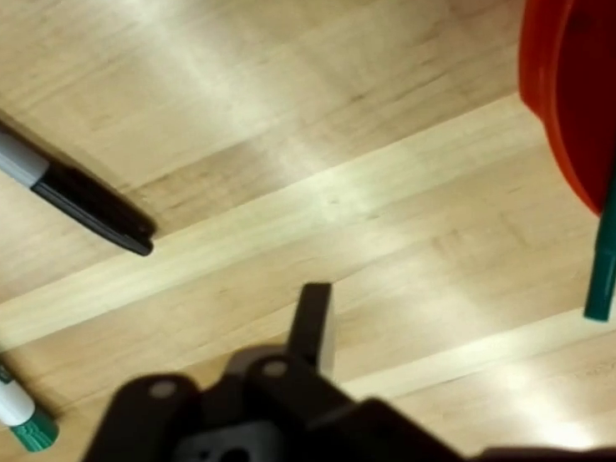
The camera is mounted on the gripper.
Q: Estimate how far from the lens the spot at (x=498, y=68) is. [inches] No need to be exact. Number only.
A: 8
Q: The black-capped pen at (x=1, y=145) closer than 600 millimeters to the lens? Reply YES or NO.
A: YES
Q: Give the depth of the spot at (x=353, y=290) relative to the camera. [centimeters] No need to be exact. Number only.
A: 29
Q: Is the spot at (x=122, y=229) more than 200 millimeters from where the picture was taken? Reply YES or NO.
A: YES
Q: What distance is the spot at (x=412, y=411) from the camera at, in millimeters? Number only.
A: 353
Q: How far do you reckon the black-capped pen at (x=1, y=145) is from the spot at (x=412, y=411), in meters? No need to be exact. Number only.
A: 0.25
